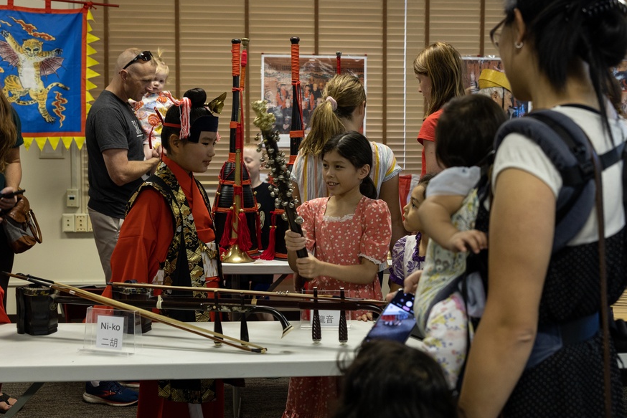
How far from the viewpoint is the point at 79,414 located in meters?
3.41

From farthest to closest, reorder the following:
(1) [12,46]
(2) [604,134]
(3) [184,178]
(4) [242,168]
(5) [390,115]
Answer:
(5) [390,115] > (1) [12,46] > (4) [242,168] > (3) [184,178] > (2) [604,134]

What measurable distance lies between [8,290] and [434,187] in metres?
4.23

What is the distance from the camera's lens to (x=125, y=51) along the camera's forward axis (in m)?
3.63

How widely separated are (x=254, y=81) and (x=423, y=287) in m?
3.94

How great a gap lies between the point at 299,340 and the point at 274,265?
1249 millimetres

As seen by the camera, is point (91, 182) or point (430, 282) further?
point (91, 182)

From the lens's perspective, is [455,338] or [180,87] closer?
[455,338]

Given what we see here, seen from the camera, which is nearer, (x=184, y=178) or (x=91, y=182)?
(x=184, y=178)

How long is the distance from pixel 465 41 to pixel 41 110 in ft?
9.80

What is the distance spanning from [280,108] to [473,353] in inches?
162

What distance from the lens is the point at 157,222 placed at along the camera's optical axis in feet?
7.27

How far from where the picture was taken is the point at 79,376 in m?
1.71

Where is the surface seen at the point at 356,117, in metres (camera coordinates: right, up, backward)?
(0.19, 0.42, -3.18)

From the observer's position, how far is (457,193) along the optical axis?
1217mm

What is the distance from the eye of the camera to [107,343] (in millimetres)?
1820

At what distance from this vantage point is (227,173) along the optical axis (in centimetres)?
332

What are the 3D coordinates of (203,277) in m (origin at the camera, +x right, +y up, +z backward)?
(-0.36, -0.22, -2.27)

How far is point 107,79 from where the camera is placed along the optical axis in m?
4.81

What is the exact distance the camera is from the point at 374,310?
78.5 inches

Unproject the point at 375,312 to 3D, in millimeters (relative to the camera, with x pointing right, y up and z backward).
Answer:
(183, -307, -2085)

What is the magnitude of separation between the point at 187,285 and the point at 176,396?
34cm

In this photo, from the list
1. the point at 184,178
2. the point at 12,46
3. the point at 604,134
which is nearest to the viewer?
the point at 604,134
